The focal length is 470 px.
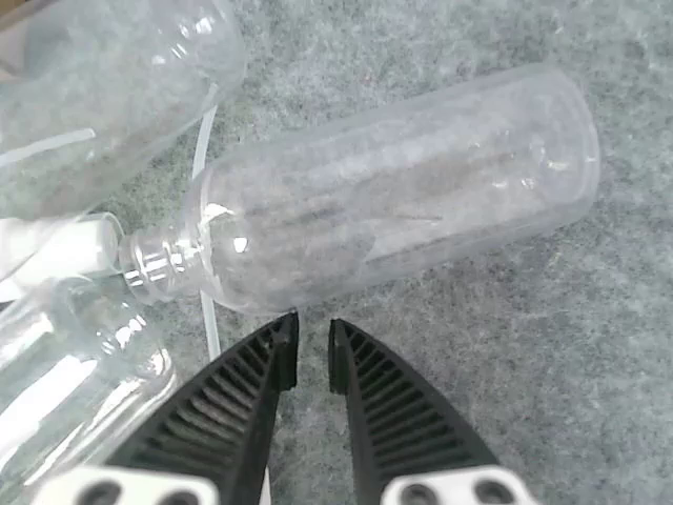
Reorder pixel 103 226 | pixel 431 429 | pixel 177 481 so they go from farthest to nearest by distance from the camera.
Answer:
pixel 103 226 → pixel 431 429 → pixel 177 481

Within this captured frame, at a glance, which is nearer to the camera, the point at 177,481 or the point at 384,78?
the point at 177,481

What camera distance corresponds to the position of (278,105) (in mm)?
147

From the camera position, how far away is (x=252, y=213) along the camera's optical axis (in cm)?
13.6

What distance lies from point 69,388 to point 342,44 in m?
0.128

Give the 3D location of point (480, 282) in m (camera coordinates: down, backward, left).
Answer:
(0.009, -0.142, -0.040)

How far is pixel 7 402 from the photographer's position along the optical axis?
0.126m

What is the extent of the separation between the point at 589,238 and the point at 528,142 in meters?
0.035

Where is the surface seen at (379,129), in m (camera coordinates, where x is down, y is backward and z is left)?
(-0.038, -0.146, -0.010)

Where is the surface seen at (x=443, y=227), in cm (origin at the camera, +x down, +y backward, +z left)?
(-0.8, -14.2, -2.9)

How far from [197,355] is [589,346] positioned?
11.4 centimetres

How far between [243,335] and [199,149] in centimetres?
5.7

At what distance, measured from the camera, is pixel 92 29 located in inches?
5.85

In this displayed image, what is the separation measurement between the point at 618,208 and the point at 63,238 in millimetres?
160

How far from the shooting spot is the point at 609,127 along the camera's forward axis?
0.490ft

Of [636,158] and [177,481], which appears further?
[636,158]

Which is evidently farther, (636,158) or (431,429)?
(636,158)

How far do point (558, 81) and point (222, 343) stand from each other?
131mm

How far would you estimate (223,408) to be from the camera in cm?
9.2

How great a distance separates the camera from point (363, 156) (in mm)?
145

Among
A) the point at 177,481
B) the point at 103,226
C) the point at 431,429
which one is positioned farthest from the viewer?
the point at 103,226

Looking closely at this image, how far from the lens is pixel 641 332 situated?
142 millimetres

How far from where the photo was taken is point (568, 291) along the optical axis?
142mm
